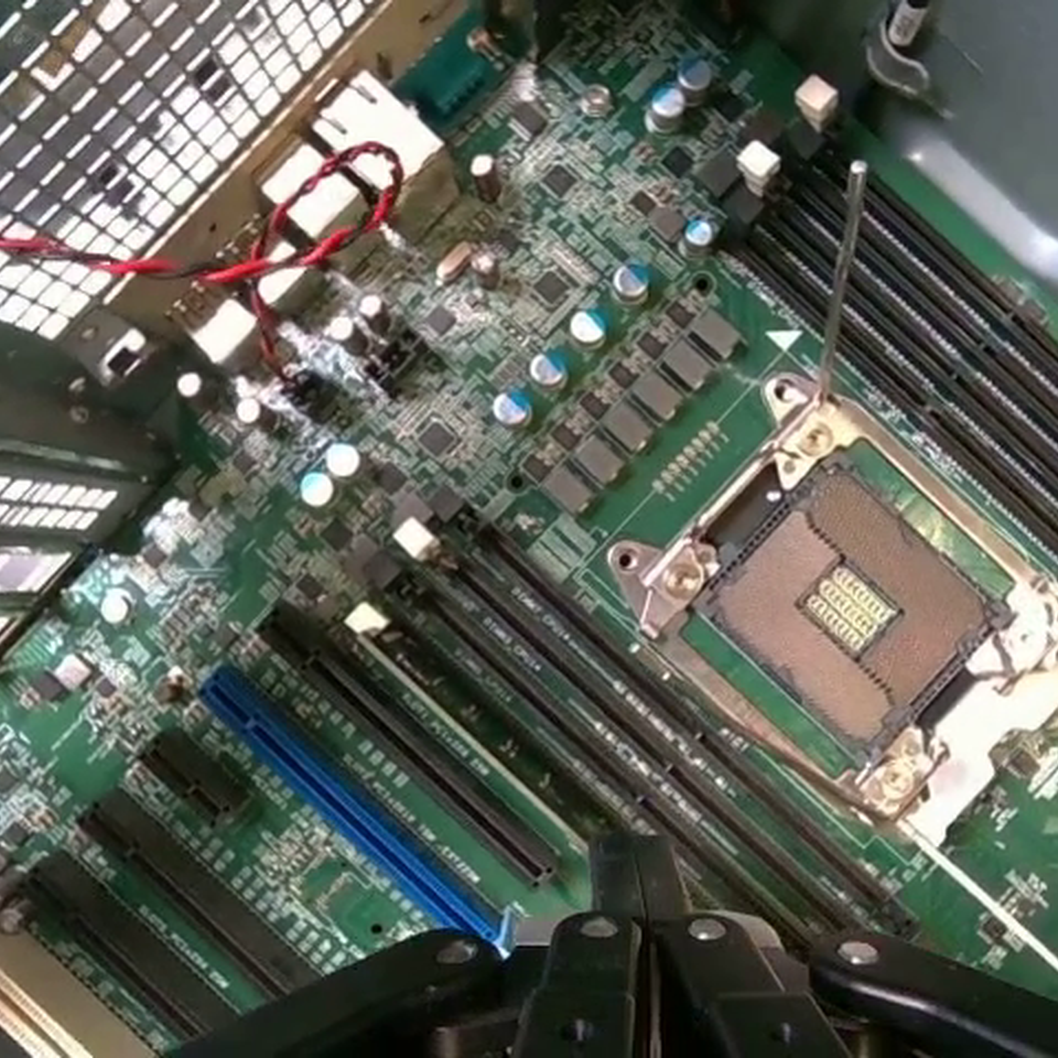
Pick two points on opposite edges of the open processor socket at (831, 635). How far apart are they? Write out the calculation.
Actual span ≈ 7.8 cm
Endpoints: (743, 730), (961, 496)
Apparent span = sqrt((961 - 743)^2 + (730 - 496)^2) = 320 px
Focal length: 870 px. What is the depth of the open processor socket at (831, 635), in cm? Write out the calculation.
Depth = focal length * actual span / apparent span = 870 * 7.8 / 320 = 21.2 cm
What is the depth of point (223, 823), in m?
0.210
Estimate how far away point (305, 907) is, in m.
0.210
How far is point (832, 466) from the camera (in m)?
0.208
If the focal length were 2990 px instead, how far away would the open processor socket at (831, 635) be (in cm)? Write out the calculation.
Depth = focal length * actual span / apparent span = 2990 * 7.8 / 320 = 72.9 cm
